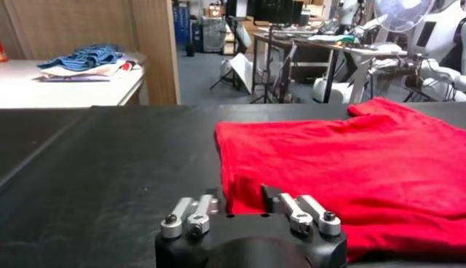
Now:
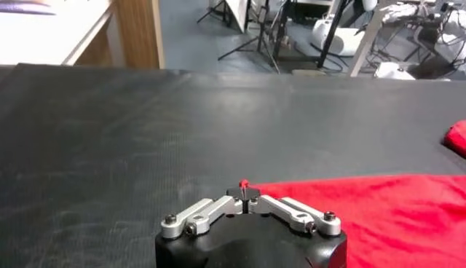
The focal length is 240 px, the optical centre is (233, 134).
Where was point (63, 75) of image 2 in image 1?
[118, 111]
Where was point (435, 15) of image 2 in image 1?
[409, 64]
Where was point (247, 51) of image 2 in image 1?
hidden
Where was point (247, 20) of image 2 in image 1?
[254, 84]
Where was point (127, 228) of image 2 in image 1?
[161, 173]
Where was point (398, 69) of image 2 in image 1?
hidden
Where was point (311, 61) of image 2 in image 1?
hidden
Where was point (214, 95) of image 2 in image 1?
[215, 117]
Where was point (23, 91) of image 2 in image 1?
[96, 119]
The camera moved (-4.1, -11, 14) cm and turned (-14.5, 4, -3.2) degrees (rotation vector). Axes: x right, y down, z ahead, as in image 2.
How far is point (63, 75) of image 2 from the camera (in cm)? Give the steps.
Match in image 1: (118, 111)
Lens distortion: small
With the camera's turn undone = (118, 111) rotated by (14.5, -4, 3.2) degrees = (92, 37)
Shift in y = 37 - 75 = -38 px
Pixels from centre = 37 - 134 = -97 px
Depth = (focal length * move down - pixels from centre * move ahead) / shift = (240 * (-11) - (-97) * 14) / (-38) = (-2640 - (-1358)) / (-38) = -1282 / (-38) = 33.7 cm
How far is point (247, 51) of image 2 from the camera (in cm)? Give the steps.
Match in image 1: hidden, so can't triangulate
Depth ~ 240.1 cm
